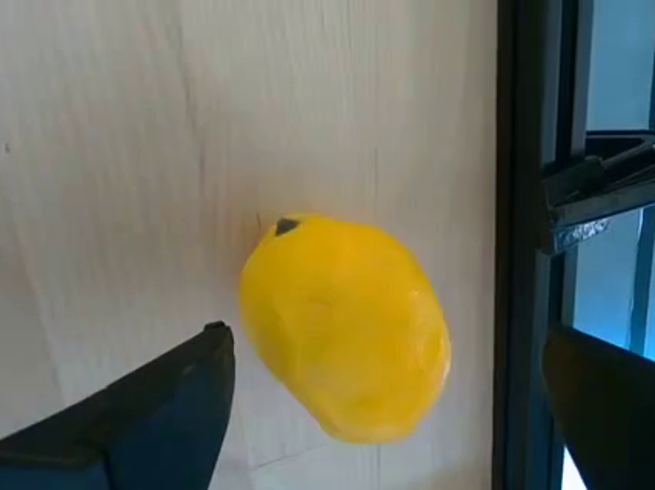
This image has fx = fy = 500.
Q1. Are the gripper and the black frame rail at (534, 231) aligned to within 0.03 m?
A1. no

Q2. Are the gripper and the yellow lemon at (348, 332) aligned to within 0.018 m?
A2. yes

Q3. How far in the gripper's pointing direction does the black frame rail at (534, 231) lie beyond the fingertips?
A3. approx. 6.1 cm

